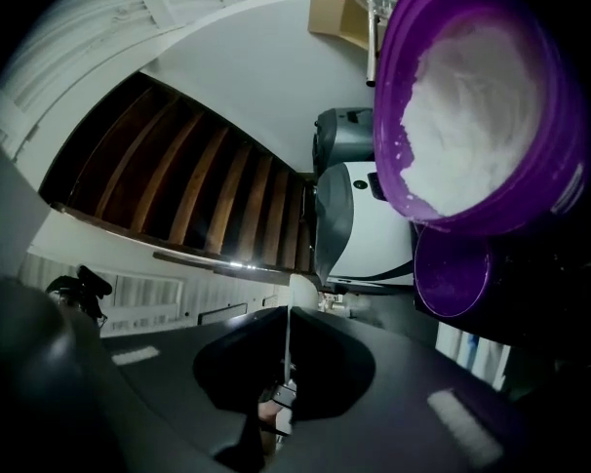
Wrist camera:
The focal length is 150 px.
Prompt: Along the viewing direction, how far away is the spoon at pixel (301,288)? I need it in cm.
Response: Approx. 12.7 centimeters.

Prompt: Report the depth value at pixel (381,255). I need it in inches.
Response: Approx. 18.5 inches.

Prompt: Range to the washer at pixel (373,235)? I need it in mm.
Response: Approx. 445 millimeters.

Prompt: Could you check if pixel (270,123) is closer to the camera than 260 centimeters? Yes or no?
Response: Yes.

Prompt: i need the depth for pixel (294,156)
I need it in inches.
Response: Approx. 62.1 inches.

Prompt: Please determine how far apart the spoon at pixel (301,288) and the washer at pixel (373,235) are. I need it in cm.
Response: Approx. 40.4 centimeters.

